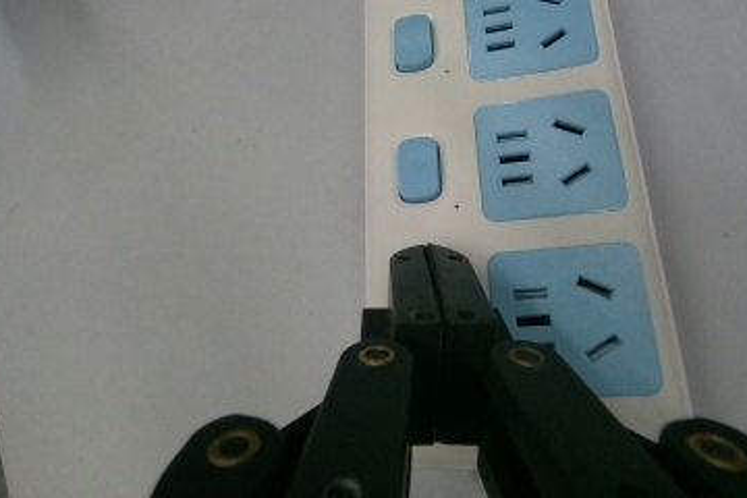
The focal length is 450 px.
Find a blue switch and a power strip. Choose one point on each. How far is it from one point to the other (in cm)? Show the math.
Blue switch: at (413, 44), depth ~ 13.3 cm
Power strip: at (507, 181), depth ~ 11.5 cm
Offset in the image plane ~ 4.9 cm
Depth offset = 13.3 - 11.5 = 1.8 cm
Distance = sqrt(offset in the image plane**2 + depth offset**2) = sqrt(4.9**2 + 1.8**2) = 5.2 cm
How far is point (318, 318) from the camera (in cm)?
14.8
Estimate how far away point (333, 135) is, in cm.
16.7
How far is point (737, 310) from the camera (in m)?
0.12
